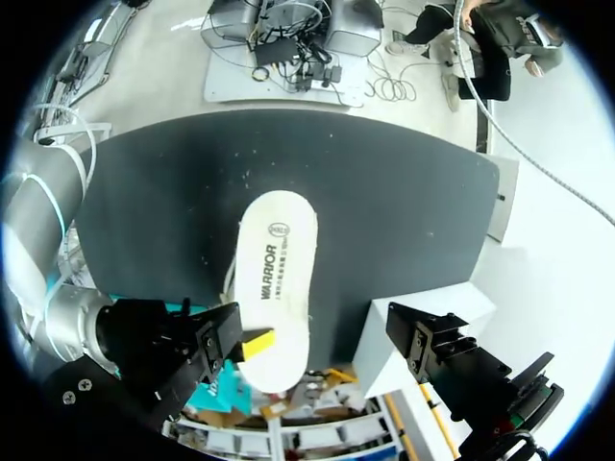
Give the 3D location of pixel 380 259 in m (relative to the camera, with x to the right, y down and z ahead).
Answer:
(0.139, 0.049, 0.408)

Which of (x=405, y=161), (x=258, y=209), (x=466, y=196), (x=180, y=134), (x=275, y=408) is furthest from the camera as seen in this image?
(x=275, y=408)

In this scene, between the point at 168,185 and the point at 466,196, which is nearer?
the point at 168,185

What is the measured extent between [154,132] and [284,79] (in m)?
0.752

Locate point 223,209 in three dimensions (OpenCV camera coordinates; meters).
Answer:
(-0.152, -0.045, 0.320)

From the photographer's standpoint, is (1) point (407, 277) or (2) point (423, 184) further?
(1) point (407, 277)

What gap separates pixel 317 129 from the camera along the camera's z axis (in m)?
0.292

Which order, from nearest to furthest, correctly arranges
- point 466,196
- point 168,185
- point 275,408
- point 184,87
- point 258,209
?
point 258,209 → point 168,185 → point 466,196 → point 184,87 → point 275,408

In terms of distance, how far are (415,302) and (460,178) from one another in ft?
1.043

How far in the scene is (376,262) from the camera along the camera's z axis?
16.10 inches

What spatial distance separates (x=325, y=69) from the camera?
70.5 centimetres

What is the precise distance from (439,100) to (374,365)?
1.507 m

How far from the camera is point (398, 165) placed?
335 millimetres

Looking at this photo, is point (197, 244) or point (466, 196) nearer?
point (197, 244)

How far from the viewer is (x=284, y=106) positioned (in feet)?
2.781

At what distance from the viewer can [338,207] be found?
1.148ft

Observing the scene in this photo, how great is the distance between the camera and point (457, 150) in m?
0.337

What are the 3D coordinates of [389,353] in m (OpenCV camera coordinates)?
(0.156, 0.241, 0.344)

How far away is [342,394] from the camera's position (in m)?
1.845

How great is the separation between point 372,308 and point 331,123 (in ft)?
1.323

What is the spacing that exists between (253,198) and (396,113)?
3.541 ft

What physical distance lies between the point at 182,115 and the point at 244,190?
0.933m

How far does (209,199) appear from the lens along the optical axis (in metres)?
0.308
